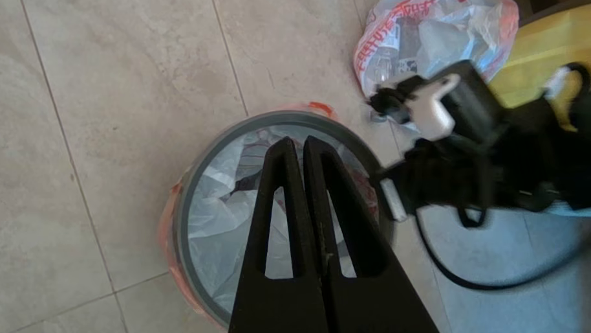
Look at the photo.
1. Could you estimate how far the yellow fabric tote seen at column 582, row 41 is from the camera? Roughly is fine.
70 centimetres
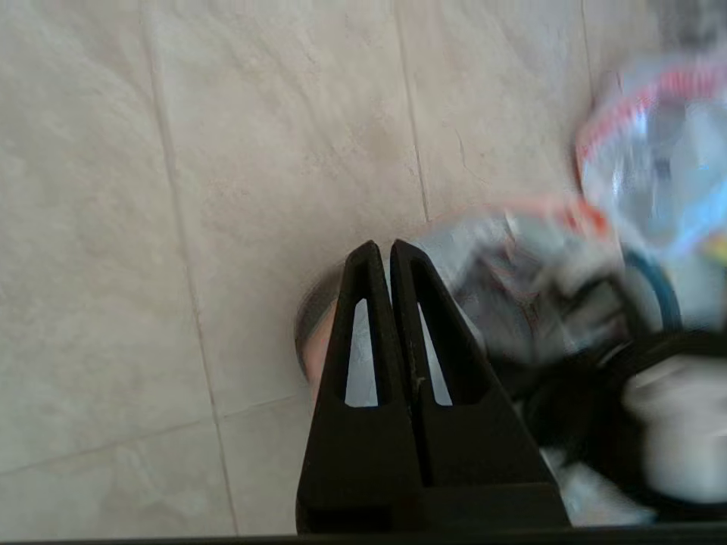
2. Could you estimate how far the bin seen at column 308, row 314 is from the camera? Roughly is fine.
60 centimetres
